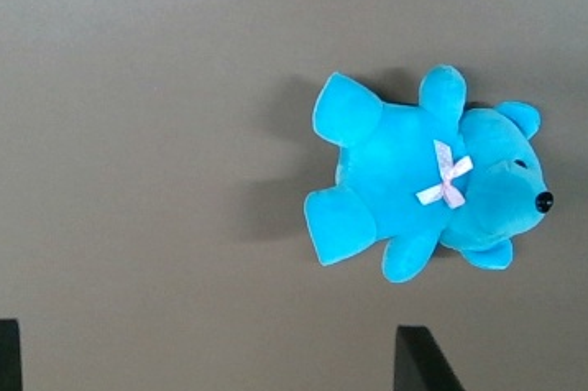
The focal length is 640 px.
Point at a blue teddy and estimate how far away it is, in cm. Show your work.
Location: (437, 171)
Opposite edges: (336, 180), (539, 164)
Apparent span = sqrt((539 - 336)^2 + (180 - 164)^2) = 204 px
Physical span: about 16.9 cm
Depth = focal length * physical span / apparent span = 640 * 16.9 / 204 = 53.0 cm
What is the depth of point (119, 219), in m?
0.572
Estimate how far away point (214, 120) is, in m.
0.551
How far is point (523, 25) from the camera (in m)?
0.519
